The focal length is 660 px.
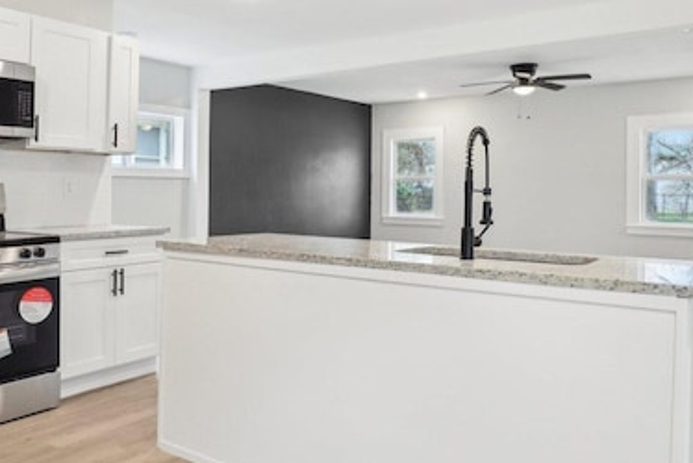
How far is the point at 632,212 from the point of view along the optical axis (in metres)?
7.65

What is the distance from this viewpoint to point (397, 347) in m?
2.24

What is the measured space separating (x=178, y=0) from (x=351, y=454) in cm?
325

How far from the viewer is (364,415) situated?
232 centimetres

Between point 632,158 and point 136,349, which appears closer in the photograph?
point 136,349

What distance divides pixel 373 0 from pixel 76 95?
202cm

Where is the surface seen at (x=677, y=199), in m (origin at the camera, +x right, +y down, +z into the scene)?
(3.55, -0.37, 7.51)

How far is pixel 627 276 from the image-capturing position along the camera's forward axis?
188cm

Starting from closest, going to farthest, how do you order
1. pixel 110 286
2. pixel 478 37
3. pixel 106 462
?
pixel 106 462 < pixel 110 286 < pixel 478 37

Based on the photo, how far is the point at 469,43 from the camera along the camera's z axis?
16.6 ft

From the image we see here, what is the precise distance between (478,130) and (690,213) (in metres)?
5.91

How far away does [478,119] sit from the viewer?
8517 millimetres

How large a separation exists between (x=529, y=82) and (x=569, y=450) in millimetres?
4901

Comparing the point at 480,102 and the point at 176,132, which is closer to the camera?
the point at 176,132

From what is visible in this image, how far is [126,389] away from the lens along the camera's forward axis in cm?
375

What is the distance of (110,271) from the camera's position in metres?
3.65

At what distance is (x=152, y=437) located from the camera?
3.04 meters

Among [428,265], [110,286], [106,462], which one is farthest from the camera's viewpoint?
[110,286]

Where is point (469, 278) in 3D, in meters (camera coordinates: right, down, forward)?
(0.37, 0.14, 2.07)

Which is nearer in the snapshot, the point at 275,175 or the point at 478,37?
the point at 478,37

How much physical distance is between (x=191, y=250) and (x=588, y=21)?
10.8 ft

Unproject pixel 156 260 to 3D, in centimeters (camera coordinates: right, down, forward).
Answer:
(-115, 17, 395)

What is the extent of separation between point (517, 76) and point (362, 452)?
4.82m
